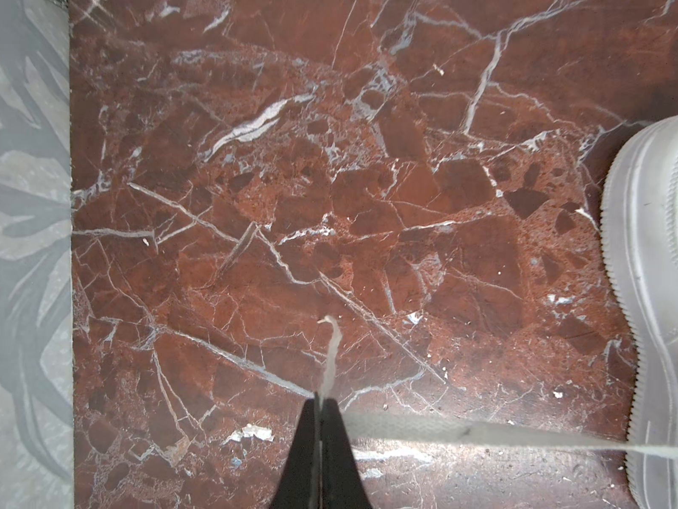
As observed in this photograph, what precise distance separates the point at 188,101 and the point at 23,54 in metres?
0.224

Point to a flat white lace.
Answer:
[488, 434]

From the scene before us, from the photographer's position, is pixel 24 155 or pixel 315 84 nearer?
pixel 315 84

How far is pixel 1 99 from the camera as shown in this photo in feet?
0.948

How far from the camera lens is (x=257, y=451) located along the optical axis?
10.86 inches

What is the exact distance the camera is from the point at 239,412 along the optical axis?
0.278m

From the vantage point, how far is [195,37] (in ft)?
0.931

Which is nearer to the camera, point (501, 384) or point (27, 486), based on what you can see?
point (501, 384)

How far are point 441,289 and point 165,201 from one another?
28.4cm

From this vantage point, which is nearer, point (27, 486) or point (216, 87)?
point (216, 87)

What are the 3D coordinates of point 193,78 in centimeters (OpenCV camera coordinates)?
(-15.0, -17.0, 28.4)

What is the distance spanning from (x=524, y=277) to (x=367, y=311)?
13.2cm

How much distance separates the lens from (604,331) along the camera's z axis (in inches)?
9.41

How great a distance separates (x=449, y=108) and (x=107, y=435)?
0.465 meters

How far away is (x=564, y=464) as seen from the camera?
0.243 m

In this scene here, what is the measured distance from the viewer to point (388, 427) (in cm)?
26.1

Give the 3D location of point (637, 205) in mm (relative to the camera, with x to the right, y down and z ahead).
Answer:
(203, -31, 208)

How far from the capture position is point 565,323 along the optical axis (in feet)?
0.795
